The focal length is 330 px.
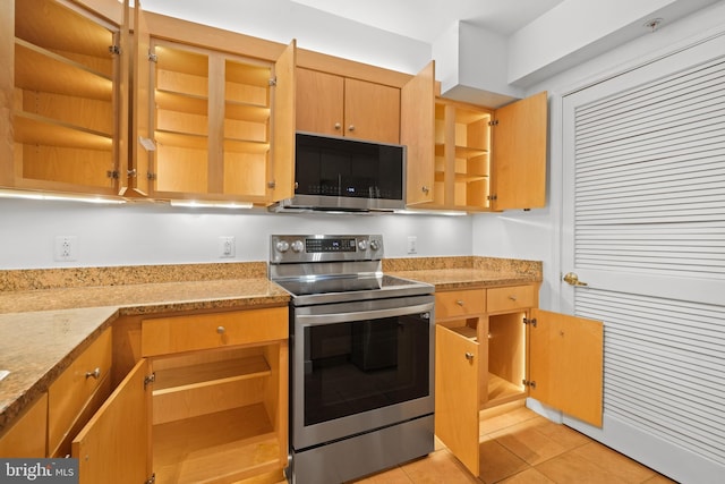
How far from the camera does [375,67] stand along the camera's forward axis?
2.07 meters

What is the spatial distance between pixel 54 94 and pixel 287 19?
4.23ft

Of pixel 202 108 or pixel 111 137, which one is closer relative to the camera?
pixel 111 137

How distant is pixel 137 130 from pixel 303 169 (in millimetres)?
759

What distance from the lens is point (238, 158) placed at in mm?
1992

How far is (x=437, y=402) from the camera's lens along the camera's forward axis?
6.00 ft

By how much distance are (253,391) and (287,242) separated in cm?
90

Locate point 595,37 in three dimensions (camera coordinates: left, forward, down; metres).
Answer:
(-1.27, 1.79, -1.11)

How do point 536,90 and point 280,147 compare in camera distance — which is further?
point 536,90

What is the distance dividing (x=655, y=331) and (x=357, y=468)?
1695mm

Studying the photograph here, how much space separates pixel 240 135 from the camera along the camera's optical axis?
199 cm

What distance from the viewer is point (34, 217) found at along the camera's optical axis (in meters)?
1.59

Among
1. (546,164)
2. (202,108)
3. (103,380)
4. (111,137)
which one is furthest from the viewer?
(546,164)

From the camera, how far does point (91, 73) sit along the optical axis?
140 centimetres

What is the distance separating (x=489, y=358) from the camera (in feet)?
8.22

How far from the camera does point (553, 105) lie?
2197mm

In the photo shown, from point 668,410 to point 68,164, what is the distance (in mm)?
3238

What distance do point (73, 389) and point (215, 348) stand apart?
0.54m

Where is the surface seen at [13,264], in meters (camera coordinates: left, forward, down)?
(1.65, 1.55, 0.11)

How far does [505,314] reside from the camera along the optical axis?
7.83 feet

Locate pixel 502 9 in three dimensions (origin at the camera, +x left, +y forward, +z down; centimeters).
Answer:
(-86, 202, -143)

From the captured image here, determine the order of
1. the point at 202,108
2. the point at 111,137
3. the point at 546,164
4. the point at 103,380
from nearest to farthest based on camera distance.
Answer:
the point at 103,380, the point at 111,137, the point at 202,108, the point at 546,164

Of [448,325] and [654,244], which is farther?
[448,325]
